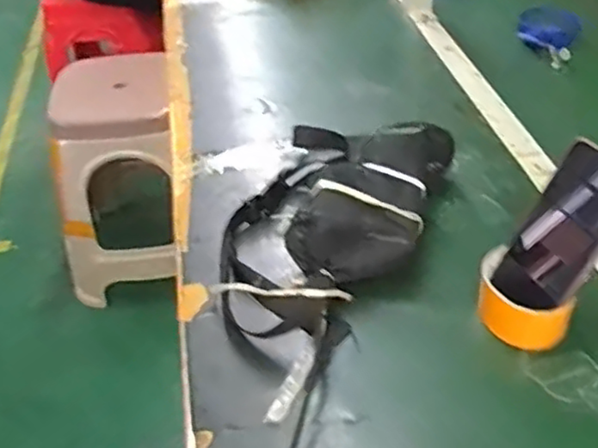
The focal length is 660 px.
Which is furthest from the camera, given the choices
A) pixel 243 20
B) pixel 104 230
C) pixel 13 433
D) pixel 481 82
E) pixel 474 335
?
pixel 104 230

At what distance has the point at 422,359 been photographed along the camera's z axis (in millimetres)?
586

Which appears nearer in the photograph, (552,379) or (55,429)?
(552,379)

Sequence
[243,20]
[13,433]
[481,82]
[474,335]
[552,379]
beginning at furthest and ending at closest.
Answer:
[13,433] → [243,20] → [481,82] → [474,335] → [552,379]

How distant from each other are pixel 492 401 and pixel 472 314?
0.09 m

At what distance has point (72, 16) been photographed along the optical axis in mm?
1758

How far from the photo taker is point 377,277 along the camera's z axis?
622mm

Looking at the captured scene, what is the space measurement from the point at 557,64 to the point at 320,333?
0.59 meters

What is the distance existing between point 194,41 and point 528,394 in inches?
31.56

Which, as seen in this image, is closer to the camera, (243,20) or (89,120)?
(243,20)

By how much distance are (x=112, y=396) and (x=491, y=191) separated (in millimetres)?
1021

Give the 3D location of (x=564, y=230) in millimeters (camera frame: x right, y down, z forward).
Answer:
(245, 7, 599)

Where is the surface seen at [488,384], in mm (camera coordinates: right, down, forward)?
(167, 142, 570)

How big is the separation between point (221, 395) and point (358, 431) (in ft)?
0.39

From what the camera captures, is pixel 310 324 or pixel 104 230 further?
pixel 104 230

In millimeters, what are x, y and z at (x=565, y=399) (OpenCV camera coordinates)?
(220, 145, 531)

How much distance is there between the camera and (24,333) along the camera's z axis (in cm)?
159.5

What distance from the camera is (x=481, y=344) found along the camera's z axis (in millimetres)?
591

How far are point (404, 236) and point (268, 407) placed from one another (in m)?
0.20

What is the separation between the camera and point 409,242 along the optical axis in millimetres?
611

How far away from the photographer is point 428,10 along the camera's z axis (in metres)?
1.07

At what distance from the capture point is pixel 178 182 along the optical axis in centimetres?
78.5

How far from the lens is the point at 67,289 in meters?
1.61
